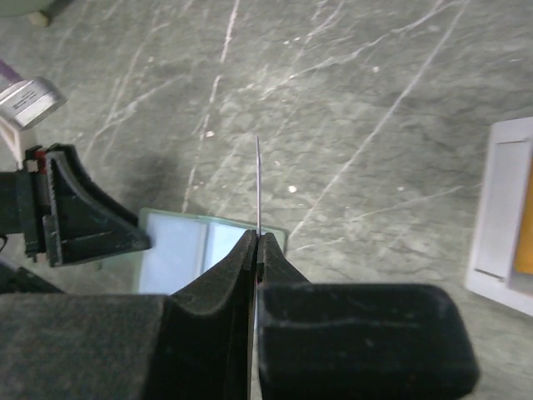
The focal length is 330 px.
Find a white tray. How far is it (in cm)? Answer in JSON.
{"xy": [499, 209], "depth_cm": 21.9}
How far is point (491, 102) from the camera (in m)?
0.255
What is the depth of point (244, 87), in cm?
34.0
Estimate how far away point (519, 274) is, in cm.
20.8
